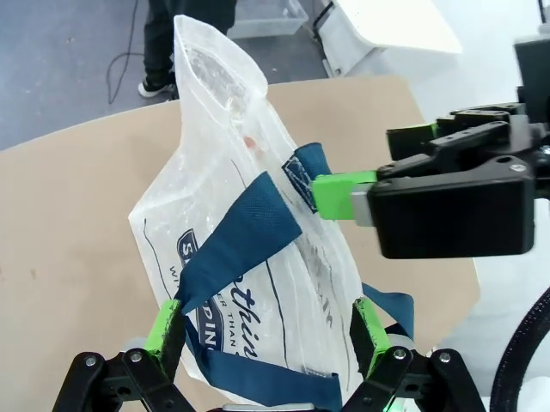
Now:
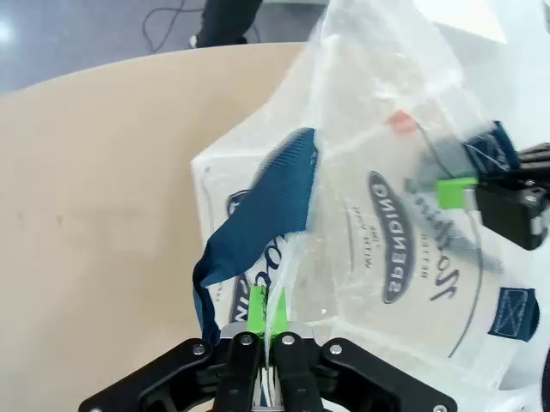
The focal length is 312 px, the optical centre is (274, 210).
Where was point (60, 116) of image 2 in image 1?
[28, 180]
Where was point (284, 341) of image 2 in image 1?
on the gripper
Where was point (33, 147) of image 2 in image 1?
[7, 209]
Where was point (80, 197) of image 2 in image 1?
[50, 253]
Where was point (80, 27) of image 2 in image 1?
[50, 77]
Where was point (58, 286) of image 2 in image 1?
[39, 332]
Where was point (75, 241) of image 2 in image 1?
[49, 292]
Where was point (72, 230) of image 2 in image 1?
[46, 282]
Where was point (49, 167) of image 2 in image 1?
[22, 227]
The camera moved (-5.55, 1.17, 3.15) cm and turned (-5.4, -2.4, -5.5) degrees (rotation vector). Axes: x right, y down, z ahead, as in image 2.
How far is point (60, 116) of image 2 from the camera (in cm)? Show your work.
Same point in image 1: (28, 180)
Lens distortion: too large to triangulate
Depth ≈ 31.9 cm
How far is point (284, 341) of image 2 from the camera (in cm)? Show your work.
Same point in image 1: it moves with the camera, so can't triangulate
Depth ≈ 10.0 cm
